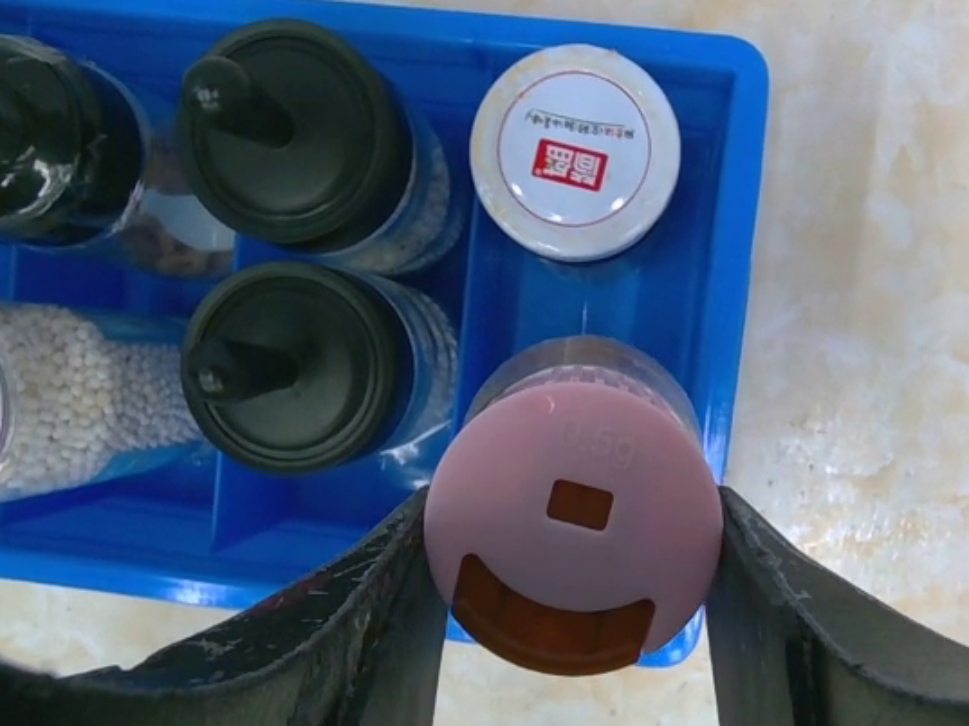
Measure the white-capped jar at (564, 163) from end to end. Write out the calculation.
True size ≈ 6.1 cm
Opposite edges: (501, 227), (650, 78)
Size in the image = √((650 − 501)² + (227 − 78)²) = 211 px
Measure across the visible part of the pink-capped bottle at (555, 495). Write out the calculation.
True size ≈ 4.4 cm
Opposite edges: (452, 444), (712, 574)
Size in the image = √((712 − 452)² + (574 − 444)²) = 291 px
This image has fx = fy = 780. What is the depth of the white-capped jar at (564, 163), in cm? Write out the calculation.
Distance = focal length × true size ÷ size in the image = 780 × 6.1 ÷ 211 = 22.5 cm
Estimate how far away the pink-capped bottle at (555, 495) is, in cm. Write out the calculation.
Distance = focal length × true size ÷ size in the image = 780 × 4.4 ÷ 291 = 11.8 cm
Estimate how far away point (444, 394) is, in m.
0.277
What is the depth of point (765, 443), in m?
0.330
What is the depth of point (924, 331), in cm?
32.4
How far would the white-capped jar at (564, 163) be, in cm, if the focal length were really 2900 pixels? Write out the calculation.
Distance = focal length × true size ÷ size in the image = 2900 × 6.1 ÷ 211 = 83.8 cm
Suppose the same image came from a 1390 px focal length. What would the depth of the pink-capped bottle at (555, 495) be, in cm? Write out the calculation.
Distance = focal length × true size ÷ size in the image = 1390 × 4.4 ÷ 291 = 21.0 cm
